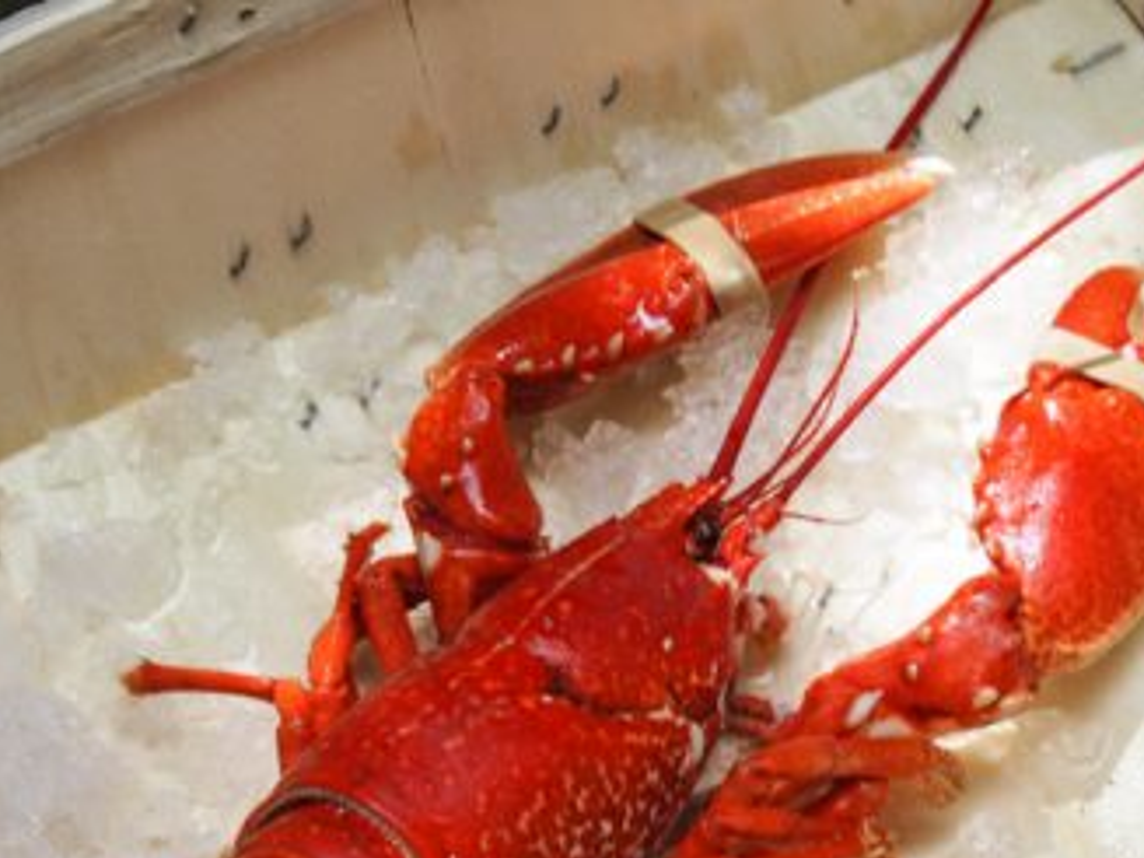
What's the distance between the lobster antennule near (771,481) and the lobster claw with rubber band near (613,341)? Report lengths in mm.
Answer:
About 49mm
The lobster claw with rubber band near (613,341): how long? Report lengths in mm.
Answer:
About 133mm
